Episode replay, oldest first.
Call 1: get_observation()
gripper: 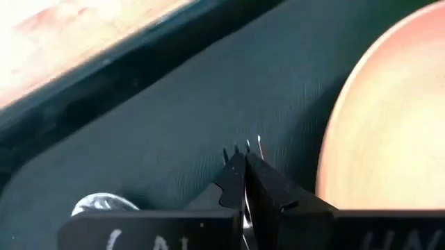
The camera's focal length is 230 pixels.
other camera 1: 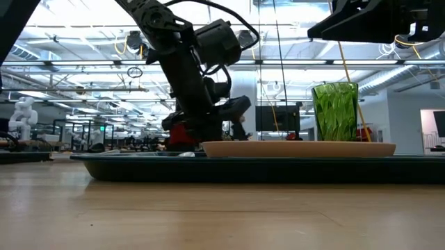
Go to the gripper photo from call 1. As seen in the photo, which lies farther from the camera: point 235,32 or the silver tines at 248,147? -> point 235,32
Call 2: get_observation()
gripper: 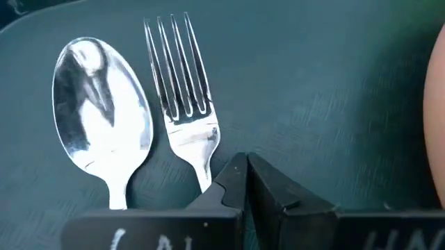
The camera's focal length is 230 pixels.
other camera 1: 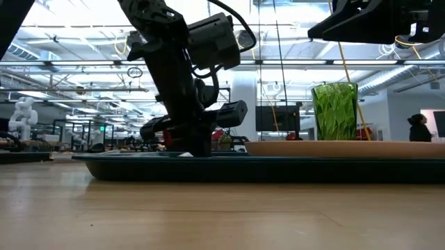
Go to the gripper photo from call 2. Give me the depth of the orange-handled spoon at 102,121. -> 11.3 cm
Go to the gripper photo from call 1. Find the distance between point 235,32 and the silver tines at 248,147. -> 7.9 cm
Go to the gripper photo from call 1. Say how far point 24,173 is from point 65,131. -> 3.1 cm
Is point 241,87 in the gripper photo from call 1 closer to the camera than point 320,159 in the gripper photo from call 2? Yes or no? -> no
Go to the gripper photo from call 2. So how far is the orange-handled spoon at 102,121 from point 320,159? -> 11.4 cm
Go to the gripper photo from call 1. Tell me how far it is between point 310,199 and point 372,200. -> 8.3 cm
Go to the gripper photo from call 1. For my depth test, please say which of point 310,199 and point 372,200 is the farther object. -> point 372,200
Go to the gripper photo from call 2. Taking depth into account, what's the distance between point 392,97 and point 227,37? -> 9.8 cm
